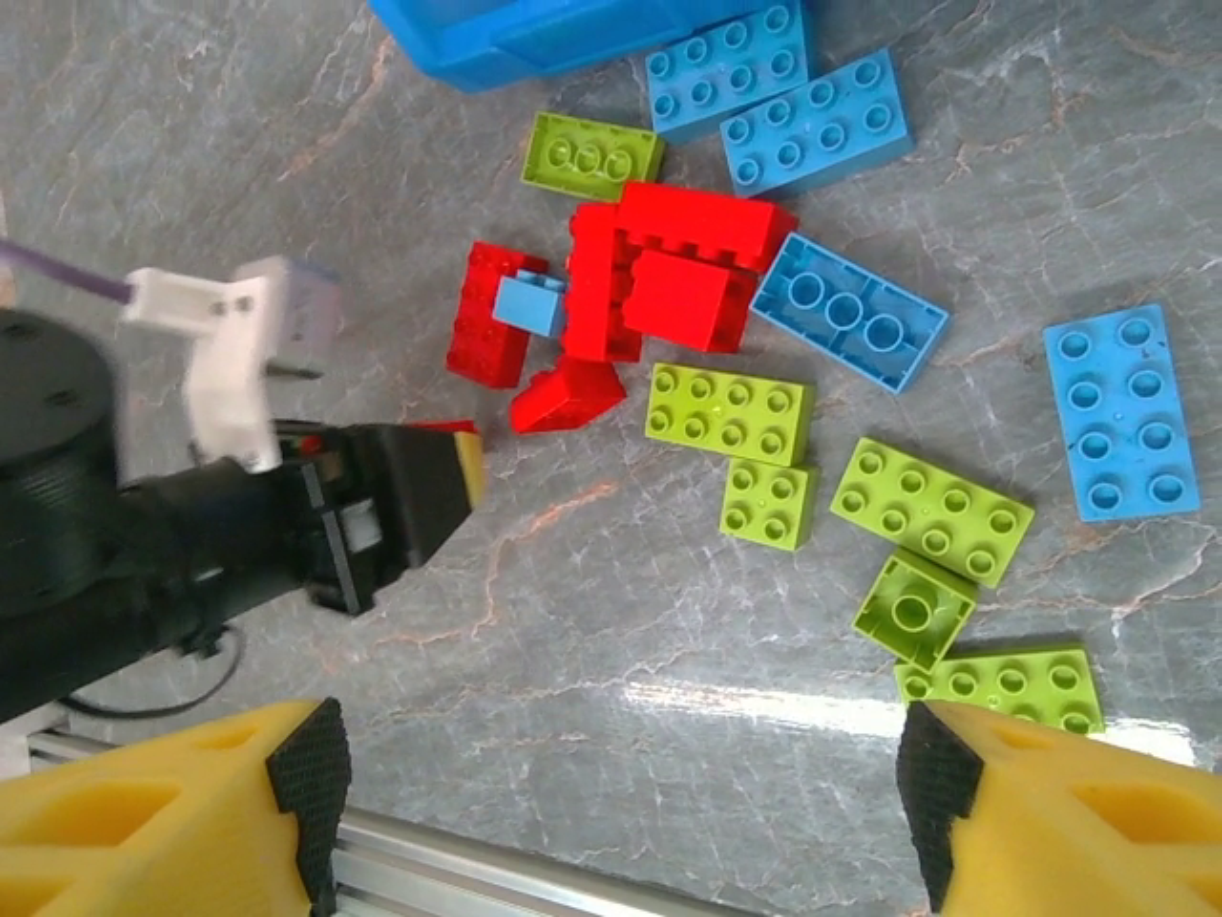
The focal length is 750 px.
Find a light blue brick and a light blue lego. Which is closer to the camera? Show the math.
Light blue brick: pixel (833, 128), depth ≈ 26.4 cm
Light blue lego: pixel (1110, 362), depth ≈ 23.0 cm
Compare the depths: 23.0 < 26.4
Answer: light blue lego
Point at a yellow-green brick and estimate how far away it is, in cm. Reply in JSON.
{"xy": [579, 157], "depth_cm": 32.7}
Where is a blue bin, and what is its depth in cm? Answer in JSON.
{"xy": [482, 46], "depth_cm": 29.4}
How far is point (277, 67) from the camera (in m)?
0.437
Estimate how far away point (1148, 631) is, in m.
0.246
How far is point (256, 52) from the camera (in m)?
0.446
